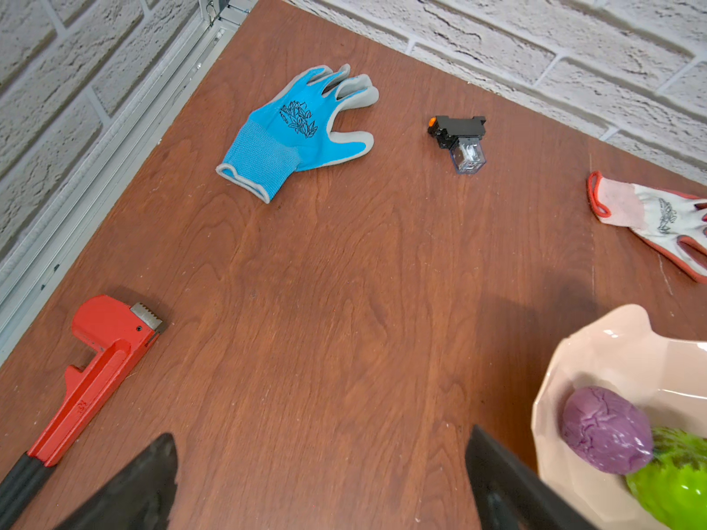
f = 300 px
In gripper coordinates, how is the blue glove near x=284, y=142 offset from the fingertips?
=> 1.7 in left, 2.3 in up and 11.6 in forward
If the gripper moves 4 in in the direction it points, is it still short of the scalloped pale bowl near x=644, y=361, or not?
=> Yes
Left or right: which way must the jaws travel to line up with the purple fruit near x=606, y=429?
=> Right
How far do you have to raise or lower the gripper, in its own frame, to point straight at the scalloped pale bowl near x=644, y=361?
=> 4.6 in down
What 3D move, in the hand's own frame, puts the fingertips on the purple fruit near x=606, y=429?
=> 8.8 in right, 4.9 in down and 3.7 in forward
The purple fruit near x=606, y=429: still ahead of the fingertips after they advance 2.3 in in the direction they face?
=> Yes
